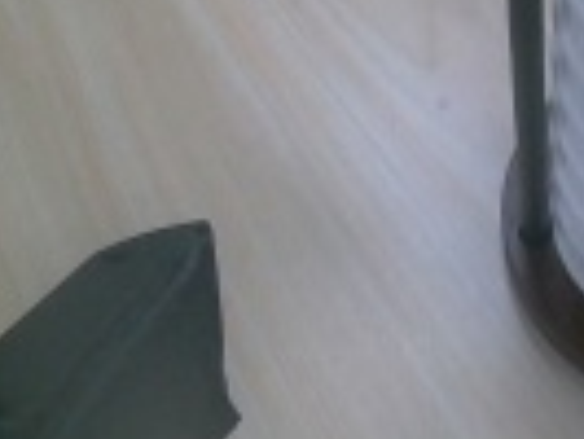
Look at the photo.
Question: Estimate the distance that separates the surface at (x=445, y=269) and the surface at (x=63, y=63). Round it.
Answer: 14 cm

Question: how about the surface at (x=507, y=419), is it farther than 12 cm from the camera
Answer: yep

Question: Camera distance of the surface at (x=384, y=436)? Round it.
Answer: 23 cm

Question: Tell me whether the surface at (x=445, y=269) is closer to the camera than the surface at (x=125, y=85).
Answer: yep

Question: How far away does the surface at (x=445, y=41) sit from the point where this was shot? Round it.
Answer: 28 cm

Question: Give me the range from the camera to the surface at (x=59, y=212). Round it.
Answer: 28 cm

